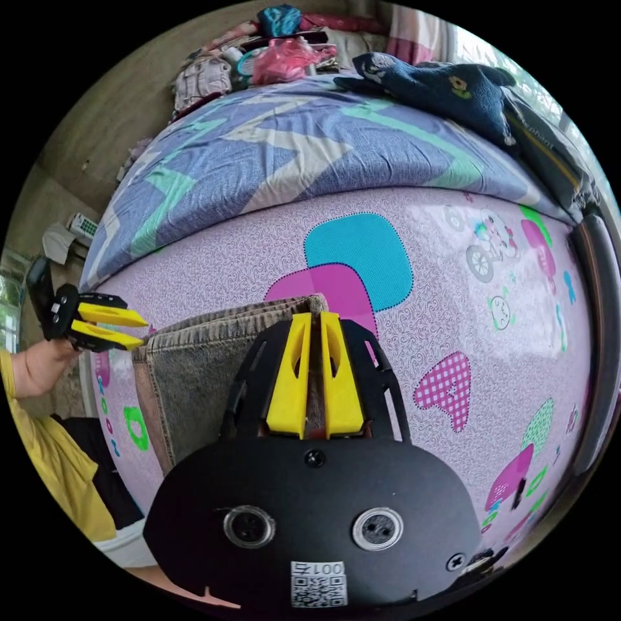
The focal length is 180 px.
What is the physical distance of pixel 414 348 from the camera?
0.321 meters

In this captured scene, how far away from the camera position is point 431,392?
0.985ft

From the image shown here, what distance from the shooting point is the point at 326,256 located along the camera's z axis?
1.233 ft

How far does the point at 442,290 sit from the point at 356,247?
214 millimetres

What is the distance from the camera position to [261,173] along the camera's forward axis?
1.133 ft

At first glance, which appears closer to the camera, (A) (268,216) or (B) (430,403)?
(B) (430,403)

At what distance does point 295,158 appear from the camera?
34.4cm

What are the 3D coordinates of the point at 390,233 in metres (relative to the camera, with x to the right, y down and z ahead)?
(0.178, -0.189, 0.370)

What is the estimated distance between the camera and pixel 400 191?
1.276 feet

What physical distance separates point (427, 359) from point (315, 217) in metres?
0.399

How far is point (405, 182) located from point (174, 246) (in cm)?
67.7

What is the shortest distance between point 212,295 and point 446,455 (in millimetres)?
649

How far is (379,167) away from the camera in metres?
0.326

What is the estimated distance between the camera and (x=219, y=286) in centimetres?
39.0

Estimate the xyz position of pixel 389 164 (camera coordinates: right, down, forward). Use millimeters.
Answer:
(182, -361, 319)

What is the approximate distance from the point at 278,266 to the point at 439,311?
1.178ft

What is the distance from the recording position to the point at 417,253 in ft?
1.165

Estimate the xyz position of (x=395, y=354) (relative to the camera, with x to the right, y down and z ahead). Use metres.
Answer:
(0.159, 0.073, 0.324)

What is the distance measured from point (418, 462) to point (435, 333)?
0.355 m
